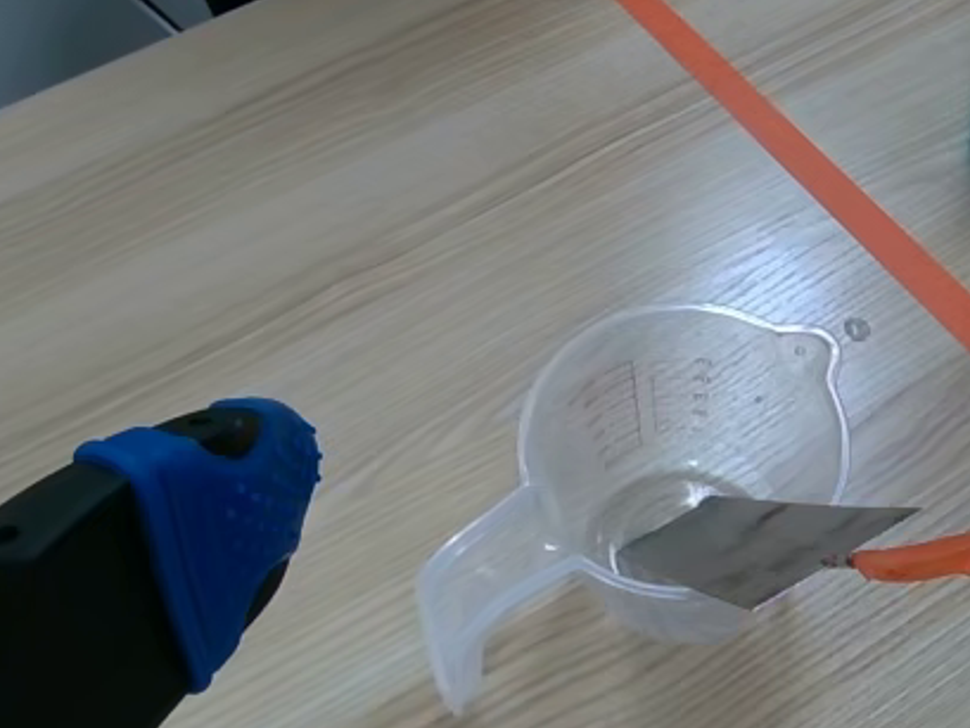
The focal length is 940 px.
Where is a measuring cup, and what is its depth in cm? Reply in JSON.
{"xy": [677, 404], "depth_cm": 31.5}
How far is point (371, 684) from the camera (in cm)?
32.2
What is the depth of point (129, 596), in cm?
8.4
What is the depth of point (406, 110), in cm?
46.5
